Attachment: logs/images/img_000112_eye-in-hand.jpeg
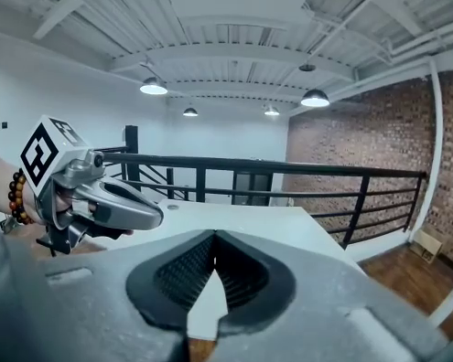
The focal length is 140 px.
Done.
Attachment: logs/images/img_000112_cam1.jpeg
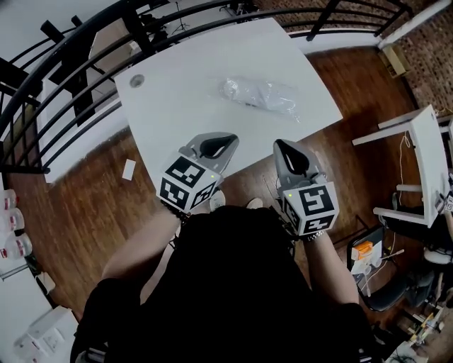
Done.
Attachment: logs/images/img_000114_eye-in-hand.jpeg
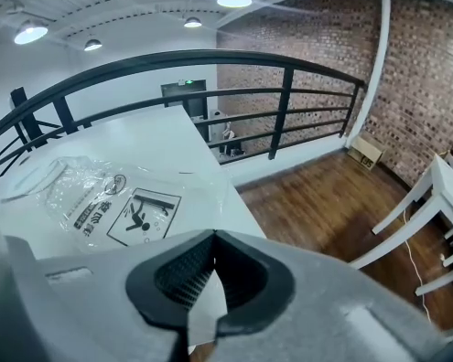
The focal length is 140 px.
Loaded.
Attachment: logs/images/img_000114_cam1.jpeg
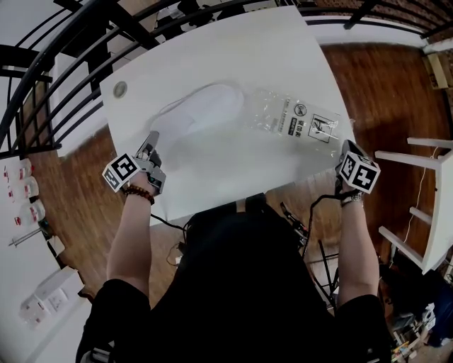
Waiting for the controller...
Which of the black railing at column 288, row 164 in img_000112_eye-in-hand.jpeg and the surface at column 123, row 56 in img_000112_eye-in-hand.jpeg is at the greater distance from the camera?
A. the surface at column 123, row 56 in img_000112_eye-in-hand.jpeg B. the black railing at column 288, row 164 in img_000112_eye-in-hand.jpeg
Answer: A
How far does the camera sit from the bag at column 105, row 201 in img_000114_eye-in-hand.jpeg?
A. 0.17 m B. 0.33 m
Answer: A
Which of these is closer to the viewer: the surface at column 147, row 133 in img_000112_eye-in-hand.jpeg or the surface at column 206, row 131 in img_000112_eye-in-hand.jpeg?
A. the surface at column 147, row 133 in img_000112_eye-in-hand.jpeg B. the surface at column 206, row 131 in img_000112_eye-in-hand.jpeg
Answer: A
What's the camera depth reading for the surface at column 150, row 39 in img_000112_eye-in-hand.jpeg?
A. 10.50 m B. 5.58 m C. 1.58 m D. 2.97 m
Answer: C
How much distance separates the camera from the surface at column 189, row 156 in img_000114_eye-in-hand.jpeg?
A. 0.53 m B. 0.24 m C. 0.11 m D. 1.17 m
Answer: B
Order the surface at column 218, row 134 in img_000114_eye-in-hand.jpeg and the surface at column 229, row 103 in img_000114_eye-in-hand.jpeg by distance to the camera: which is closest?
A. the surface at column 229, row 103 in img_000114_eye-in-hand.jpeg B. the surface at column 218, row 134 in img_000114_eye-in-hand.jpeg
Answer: A
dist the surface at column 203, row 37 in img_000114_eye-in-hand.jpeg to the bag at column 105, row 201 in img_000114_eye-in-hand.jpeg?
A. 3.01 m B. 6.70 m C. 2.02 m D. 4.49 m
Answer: B
